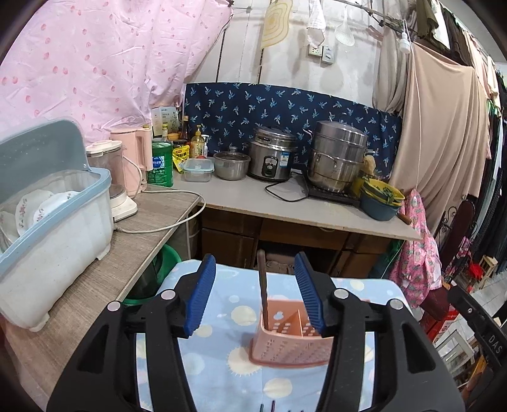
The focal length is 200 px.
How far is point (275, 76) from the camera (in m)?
1.06
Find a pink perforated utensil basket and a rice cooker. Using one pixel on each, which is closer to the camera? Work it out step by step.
Pink perforated utensil basket: at (291, 344), depth ≈ 22.0 cm
Rice cooker: at (273, 148), depth ≈ 91.6 cm
Comparison: 22.0 < 91.6
Answer: pink perforated utensil basket
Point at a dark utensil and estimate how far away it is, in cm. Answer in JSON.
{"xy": [265, 306], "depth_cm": 24.4}
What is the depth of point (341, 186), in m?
0.88
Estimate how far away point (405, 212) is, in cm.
93.1
